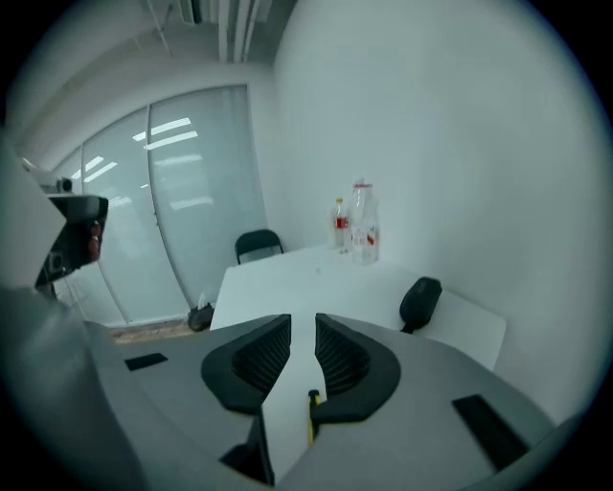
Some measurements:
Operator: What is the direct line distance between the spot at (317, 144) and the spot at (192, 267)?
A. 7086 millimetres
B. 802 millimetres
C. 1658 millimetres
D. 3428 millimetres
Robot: C. 1658 millimetres
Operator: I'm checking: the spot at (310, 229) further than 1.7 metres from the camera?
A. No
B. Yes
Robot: A. No
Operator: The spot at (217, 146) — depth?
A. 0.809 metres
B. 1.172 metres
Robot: B. 1.172 metres
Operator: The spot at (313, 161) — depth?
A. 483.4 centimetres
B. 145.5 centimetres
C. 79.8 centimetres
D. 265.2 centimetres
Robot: C. 79.8 centimetres
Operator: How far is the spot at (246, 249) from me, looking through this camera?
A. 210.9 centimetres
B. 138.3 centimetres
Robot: B. 138.3 centimetres
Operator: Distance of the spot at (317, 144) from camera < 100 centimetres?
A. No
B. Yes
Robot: B. Yes
